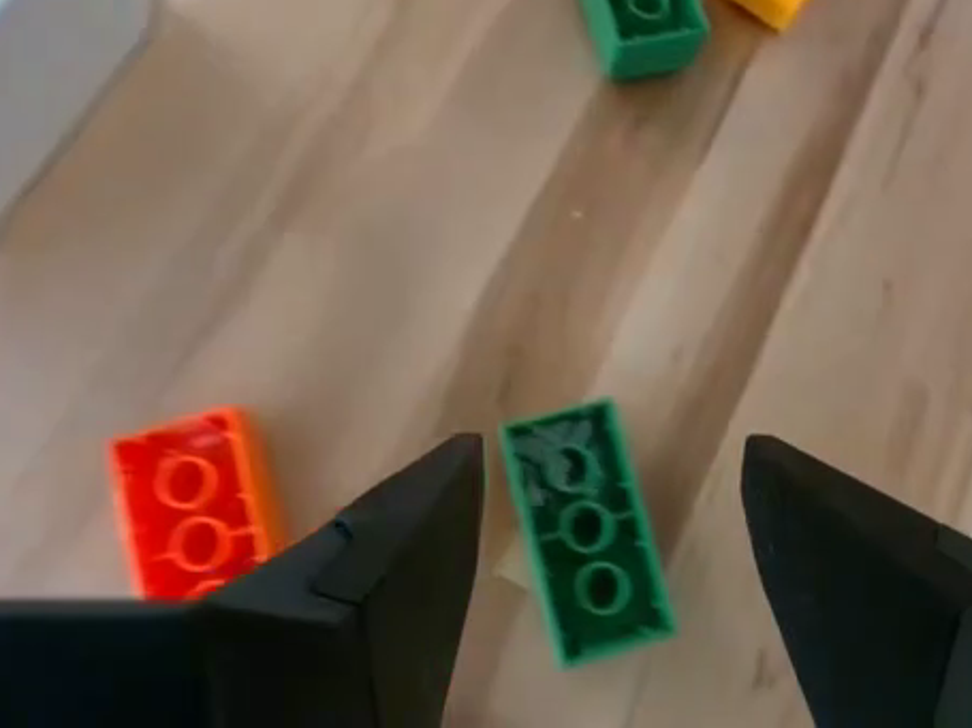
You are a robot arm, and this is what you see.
If the red block at (x=191, y=502) were nudged slightly to the right in the image, would the gap between it and the green block at (x=584, y=526) in the photo shrink? Answer in JSON.
Answer: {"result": "yes"}
Would a rightward sideways sweep of the gripper, in the camera's view, be the direction that could clip the red block at (x=191, y=502)? Answer in JSON.
Answer: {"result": "no"}
